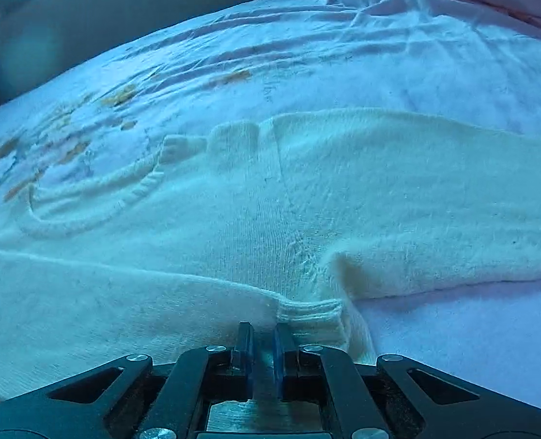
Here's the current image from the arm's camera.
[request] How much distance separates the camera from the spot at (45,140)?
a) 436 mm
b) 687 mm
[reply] a
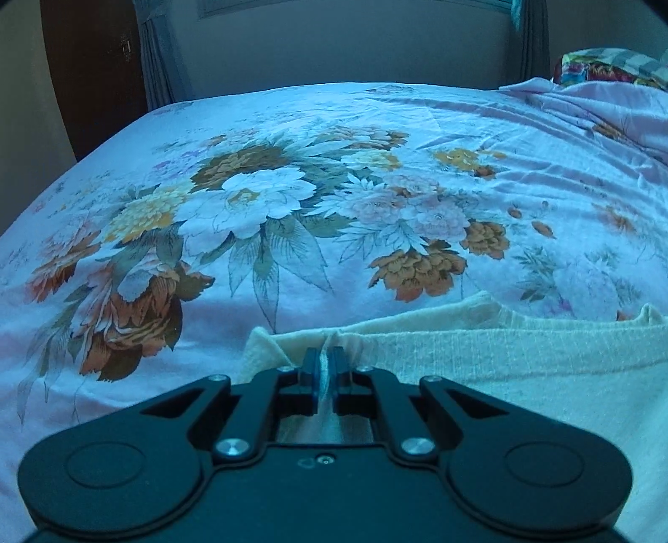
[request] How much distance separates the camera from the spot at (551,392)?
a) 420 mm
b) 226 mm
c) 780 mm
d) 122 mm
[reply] d
